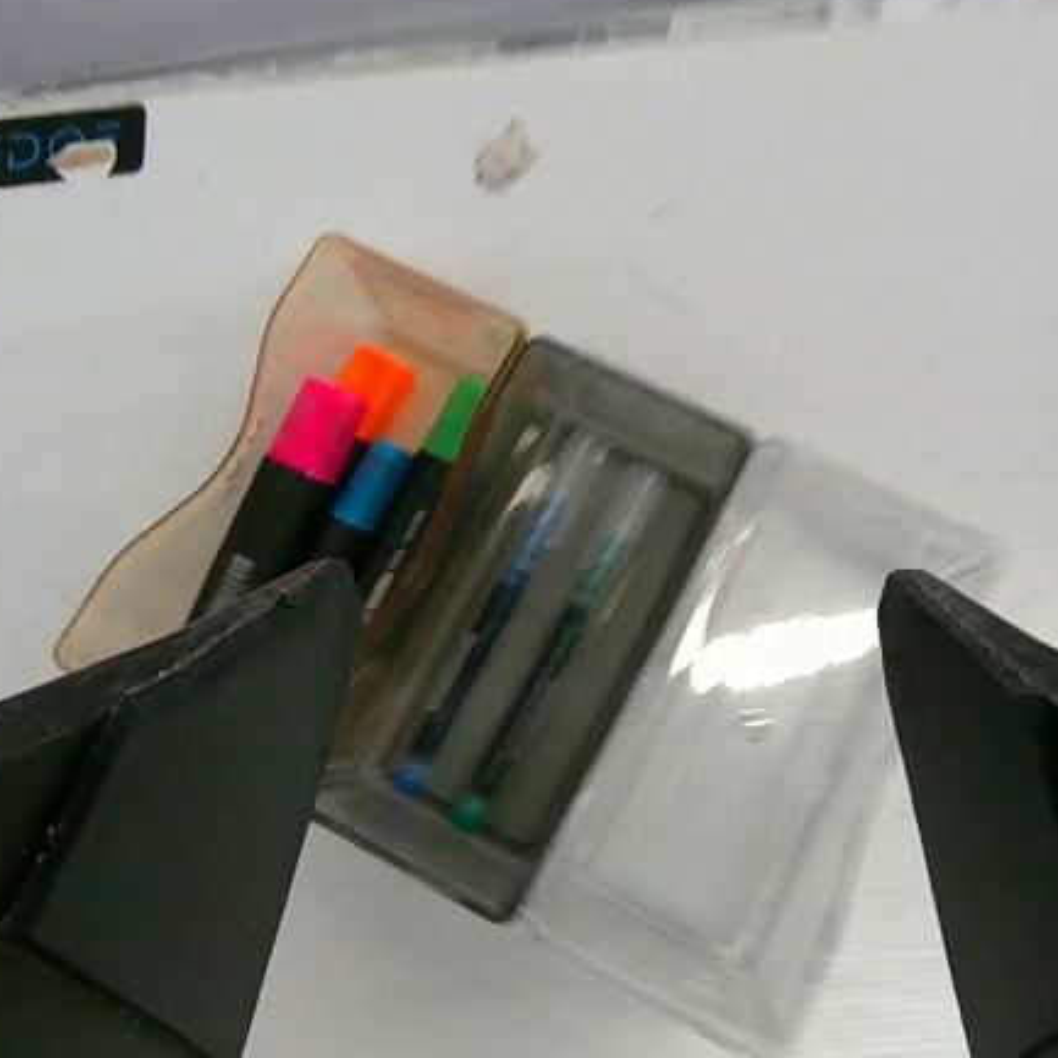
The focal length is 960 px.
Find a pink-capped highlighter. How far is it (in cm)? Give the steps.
Location: (284, 509)
Endpoints: (247, 494), (318, 528)
Size in pixels = √((318 - 247)² + (528 - 494)²) = 79 px
Physical size ≈ 2.7 cm
Distance = focal length · physical size / size in pixels = 960 · 2.7 / 79 = 32.8 cm
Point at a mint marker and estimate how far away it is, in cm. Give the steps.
Location: (636, 494)
Endpoints: (466, 828), (649, 469)
Size in pixels = √((649 - 466)² + (828 - 469)²) = 403 px
Physical size ≈ 14.2 cm
Distance = focal length · physical size / size in pixels = 960 · 14.2 / 403 = 33.8 cm
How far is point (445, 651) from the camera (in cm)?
34.3
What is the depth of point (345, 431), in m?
0.34
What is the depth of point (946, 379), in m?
0.37
